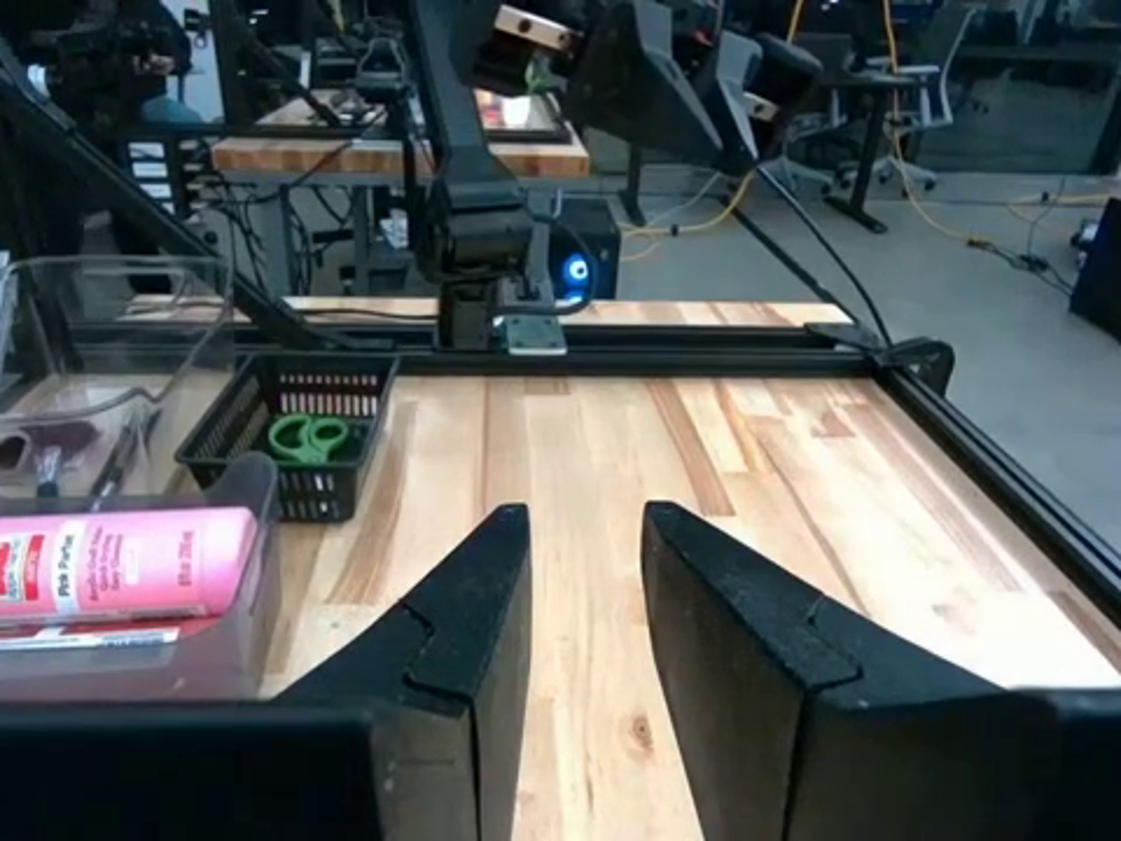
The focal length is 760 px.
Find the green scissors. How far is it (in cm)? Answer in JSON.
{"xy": [307, 435], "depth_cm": 54.3}
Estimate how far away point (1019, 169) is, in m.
4.75
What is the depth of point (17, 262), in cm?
60.2
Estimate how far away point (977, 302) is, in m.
3.37
